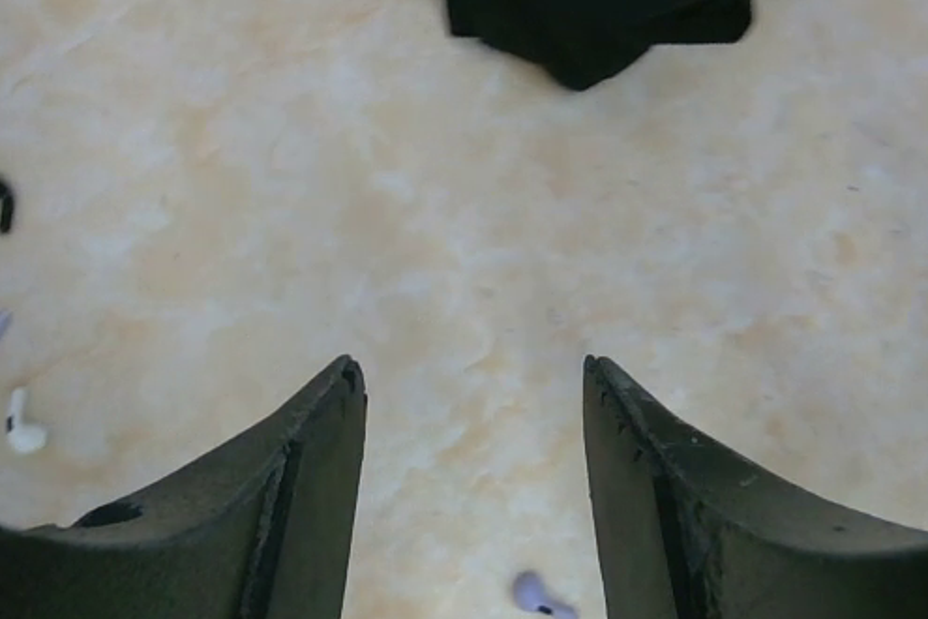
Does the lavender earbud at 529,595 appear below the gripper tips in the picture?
yes
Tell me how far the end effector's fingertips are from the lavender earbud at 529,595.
0.246 metres
